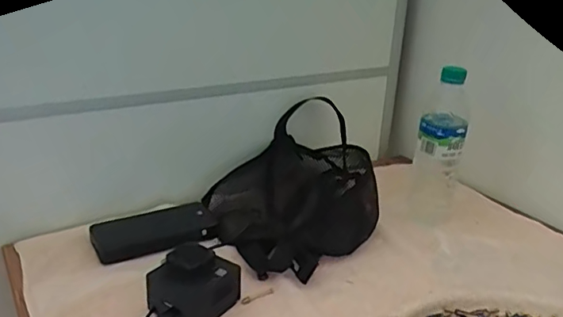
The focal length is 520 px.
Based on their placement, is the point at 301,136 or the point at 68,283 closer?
the point at 68,283

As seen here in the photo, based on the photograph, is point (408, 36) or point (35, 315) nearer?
point (35, 315)

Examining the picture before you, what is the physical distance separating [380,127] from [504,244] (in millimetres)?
350

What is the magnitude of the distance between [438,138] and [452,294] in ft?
0.693

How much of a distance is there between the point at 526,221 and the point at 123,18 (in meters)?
0.623

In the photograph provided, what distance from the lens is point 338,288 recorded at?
598 mm

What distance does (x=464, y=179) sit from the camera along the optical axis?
0.750m

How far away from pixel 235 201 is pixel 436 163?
0.290 metres

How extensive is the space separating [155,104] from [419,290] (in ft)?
1.292

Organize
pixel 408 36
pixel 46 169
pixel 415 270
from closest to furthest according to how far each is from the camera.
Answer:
pixel 415 270
pixel 46 169
pixel 408 36

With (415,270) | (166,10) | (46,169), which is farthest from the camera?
(46,169)

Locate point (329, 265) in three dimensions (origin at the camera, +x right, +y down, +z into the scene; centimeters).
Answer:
(5.9, 13.2, 64.3)

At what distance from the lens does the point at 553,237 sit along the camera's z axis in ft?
2.324

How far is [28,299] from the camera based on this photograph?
0.548 m

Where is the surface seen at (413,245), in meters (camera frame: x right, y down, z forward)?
(0.172, 0.113, 0.678)

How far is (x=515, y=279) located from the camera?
0.605m

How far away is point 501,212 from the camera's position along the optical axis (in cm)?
78.0

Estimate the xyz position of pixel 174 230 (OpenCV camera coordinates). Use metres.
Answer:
(-0.138, 0.092, 0.668)

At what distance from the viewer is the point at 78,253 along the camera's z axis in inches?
25.63

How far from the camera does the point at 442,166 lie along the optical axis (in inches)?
28.13

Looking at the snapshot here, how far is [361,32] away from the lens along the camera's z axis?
856mm

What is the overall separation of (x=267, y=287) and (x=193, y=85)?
272 mm

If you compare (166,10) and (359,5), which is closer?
(166,10)
